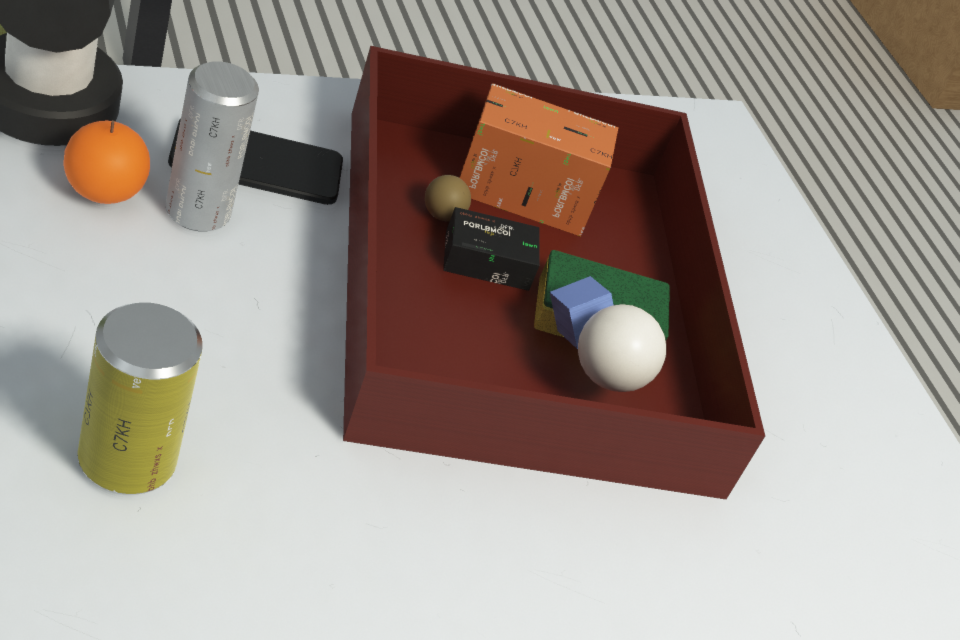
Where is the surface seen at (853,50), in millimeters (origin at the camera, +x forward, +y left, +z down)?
(3436, -857, -618)

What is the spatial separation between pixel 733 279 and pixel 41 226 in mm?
601

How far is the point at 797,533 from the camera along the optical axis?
3.757 feet

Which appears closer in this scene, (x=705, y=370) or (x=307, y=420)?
(x=307, y=420)

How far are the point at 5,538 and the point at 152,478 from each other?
99 mm

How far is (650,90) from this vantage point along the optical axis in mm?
3065

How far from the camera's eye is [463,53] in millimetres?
2968

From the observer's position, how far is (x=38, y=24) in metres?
1.149

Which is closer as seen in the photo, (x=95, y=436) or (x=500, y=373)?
(x=95, y=436)

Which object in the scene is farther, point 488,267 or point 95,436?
point 488,267

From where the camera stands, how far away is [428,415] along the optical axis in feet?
3.504

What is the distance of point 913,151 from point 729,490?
7.302ft

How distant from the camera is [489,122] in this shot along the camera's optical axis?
127.2 centimetres

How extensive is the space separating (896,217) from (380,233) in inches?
77.10

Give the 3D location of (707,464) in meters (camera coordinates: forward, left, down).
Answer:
(1.120, -0.170, 0.108)

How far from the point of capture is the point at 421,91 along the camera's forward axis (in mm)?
1350

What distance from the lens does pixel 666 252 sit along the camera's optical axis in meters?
1.348
